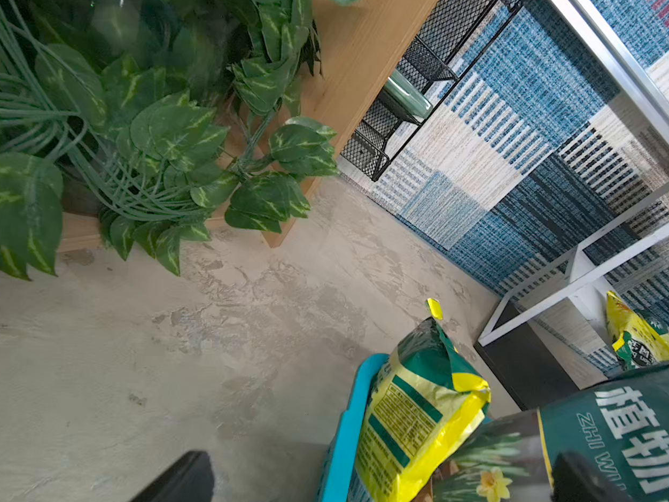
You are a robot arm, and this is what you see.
Am I, at my fingertips, closer than 0.07 m to the yellow bag at pixel (x=429, y=400)?
[A] No
[B] Yes
=> [A]
